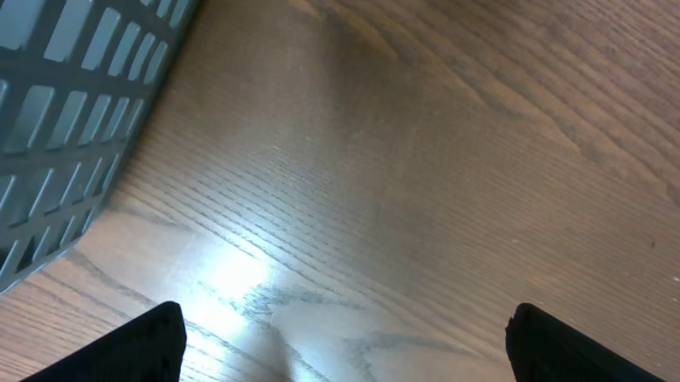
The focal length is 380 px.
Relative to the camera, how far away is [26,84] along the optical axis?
0.12 metres

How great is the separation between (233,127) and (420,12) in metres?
0.16

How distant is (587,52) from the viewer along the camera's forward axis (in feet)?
0.93

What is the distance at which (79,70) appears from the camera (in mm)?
149

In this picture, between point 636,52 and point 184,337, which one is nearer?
point 184,337

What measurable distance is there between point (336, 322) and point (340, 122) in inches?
6.15

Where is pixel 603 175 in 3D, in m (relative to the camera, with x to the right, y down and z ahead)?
(0.209, -0.012, 0.295)

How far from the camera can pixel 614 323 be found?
312 mm

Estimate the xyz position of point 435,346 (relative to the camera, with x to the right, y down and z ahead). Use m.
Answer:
(0.078, 0.127, 0.308)

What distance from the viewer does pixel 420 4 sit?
0.893 ft

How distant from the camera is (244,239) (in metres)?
0.29

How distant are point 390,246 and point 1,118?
0.778 feet

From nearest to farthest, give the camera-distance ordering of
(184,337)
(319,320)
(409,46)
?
(184,337) → (409,46) → (319,320)

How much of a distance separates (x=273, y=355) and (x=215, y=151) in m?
0.17

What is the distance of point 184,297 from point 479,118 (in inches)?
10.42

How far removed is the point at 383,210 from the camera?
291 millimetres

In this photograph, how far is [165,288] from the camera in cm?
29.1

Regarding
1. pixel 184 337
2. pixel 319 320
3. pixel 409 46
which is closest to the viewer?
pixel 184 337

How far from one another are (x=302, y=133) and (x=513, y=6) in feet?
0.60

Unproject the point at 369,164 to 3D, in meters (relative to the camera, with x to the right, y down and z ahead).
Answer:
(0.022, -0.020, 0.286)

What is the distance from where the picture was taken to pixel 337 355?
12.01 inches

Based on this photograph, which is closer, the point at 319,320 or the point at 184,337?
the point at 184,337
